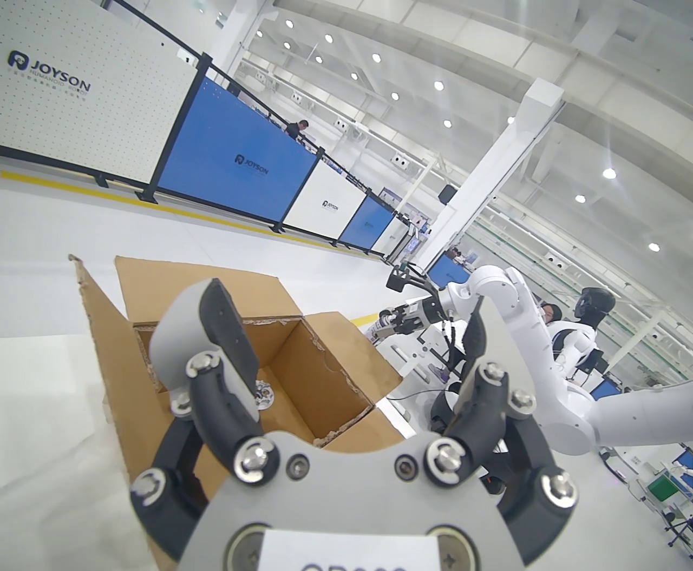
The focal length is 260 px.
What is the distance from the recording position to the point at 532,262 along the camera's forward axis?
29.595ft

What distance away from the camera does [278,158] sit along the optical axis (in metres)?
2.75

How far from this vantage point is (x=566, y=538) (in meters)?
1.89

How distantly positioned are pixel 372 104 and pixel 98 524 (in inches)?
434.44

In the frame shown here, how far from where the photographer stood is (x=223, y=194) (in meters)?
2.57

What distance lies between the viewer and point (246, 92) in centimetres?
209.1

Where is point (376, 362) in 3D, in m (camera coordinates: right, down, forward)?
(0.051, 0.166, 0.565)

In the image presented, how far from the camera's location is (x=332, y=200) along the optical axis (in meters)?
3.89

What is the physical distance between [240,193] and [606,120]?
28.521 feet

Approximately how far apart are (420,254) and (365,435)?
26.723ft

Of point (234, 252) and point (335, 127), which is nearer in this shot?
point (234, 252)

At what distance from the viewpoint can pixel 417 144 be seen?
9.03 meters

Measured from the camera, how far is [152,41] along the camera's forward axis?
4.790ft

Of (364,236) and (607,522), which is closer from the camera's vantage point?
(607,522)

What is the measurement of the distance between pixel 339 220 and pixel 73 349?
13.794 feet

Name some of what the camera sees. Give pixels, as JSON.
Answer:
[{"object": "grey metal mounting plate", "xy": [347, 486]}]

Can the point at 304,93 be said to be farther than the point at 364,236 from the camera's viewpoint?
Yes

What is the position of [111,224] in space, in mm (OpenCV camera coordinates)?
(-1548, -397, 1568)
